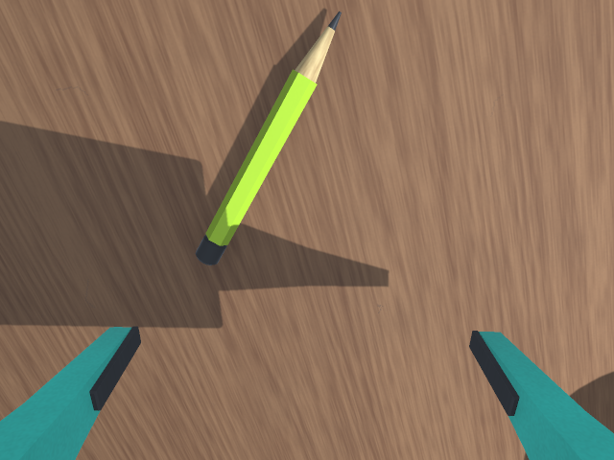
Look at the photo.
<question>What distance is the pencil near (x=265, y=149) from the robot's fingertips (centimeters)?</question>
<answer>6</answer>
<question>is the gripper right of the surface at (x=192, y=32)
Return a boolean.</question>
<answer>True</answer>
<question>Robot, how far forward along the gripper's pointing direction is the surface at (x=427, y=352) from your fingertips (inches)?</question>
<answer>1</answer>
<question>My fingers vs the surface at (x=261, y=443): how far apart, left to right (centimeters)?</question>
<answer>left 2</answer>
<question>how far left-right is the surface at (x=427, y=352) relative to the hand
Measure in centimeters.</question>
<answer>right 5</answer>
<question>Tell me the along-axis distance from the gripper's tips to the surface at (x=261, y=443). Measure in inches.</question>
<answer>1</answer>
